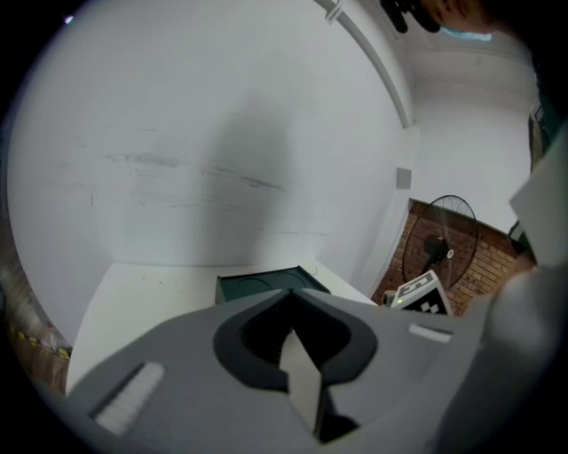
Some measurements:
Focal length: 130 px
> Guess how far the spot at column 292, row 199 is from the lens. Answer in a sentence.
The distance from the camera to the spot at column 292, row 199 is 0.475 m.
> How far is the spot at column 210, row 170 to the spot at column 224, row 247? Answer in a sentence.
The segment joining the spot at column 210, row 170 and the spot at column 224, row 247 has a length of 0.229 m.
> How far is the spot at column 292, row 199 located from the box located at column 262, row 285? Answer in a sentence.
A straight line from the spot at column 292, row 199 to the box located at column 262, row 285 would be 0.306 m long.
